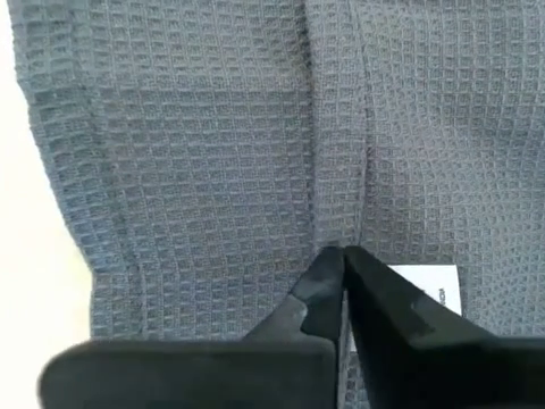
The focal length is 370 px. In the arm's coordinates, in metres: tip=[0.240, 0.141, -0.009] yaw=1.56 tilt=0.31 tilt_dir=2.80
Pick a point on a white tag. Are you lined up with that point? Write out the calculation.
White tag: at (434, 278)
Where the gripper would land: (341, 264)
Gap right in the picture ≈ 0.029 m
Gap up in the picture ≈ -0.005 m
Picture right, in the arm's axes = (cos(yaw), sin(yaw)) = (cos(1.56), sin(1.56)) = (0.011, 1.000)
Picture up, in the arm's axes = (-sin(yaw), cos(yaw)) = (-1.000, 0.011)
Move = gap right * picture right + gap up * picture up = 0.029 * (0.011, 1.000) + (-0.005) * (-1.000, 0.011) = (0.005, 0.029) m
New position = tip + move = (0.240, 0.141) + (0.005, 0.029) = (0.245, 0.170) m
Distance to move = sqrt(0.005^2 + 0.029^2) = 0.029 m
Lined up (within 0.02 m)? 0.029 >= 0.02, so no
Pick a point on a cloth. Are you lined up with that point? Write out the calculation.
Cloth: at (436, 131)
Where the gripper would land: (341, 264)
Gap right in the picture ≈ 0.031 m
Gap up in the picture ≈ 0.041 m
Picture right, in the arm's axes = (cos(yaw), sin(yaw)) = (cos(1.56), sin(1.56)) = (0.011, 1.000)
Picture up, in the arm's axes = (-sin(yaw), cos(yaw)) = (-1.000, 0.011)
Move = gap right * picture right + gap up * picture up = 0.031 * (0.011, 1.000) + 0.041 * (-1.000, 0.011) = (-0.041, 0.031) m
New position = tip + move = (0.240, 0.141) + (-0.041, 0.031) = (0.199, 0.172) m
Distance to move = sqrt((-0.041)^2 + 0.031^2) = 0.051 m
Lined up (within 0.02 m)? 0.051 >= 0.02, so no
